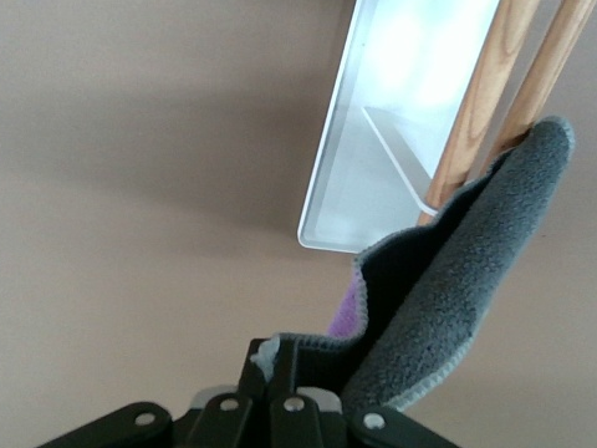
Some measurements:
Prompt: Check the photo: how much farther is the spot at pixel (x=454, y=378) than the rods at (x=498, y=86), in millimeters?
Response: 317 mm

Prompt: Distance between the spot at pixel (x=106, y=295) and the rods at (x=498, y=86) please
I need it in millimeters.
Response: 348 mm

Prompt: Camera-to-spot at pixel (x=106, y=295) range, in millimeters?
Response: 414 mm

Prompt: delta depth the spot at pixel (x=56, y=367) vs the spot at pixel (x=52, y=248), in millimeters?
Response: 75 mm

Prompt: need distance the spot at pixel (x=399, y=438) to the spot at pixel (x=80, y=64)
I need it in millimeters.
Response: 297 mm

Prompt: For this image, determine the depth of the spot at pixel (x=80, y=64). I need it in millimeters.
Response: 305 mm

